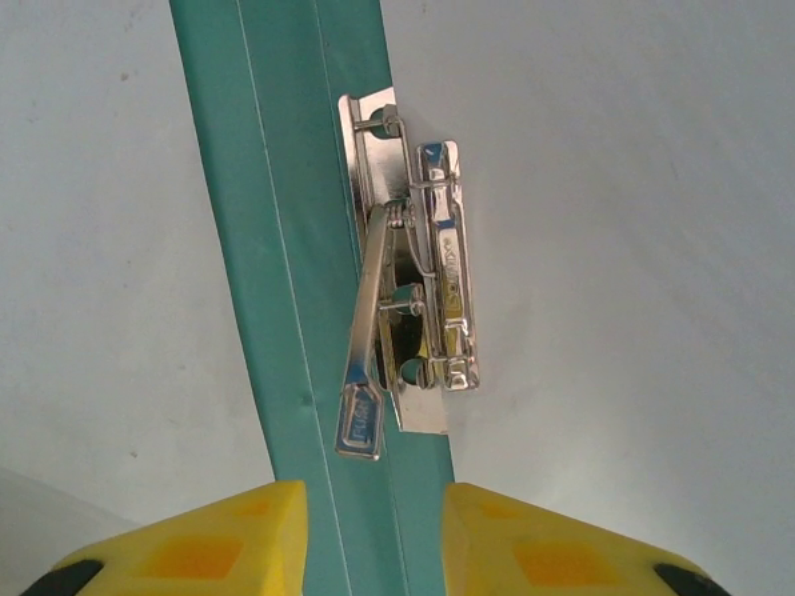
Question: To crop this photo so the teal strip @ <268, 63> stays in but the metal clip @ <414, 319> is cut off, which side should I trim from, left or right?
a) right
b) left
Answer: a

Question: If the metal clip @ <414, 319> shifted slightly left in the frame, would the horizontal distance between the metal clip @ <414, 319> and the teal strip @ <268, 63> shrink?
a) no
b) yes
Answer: b

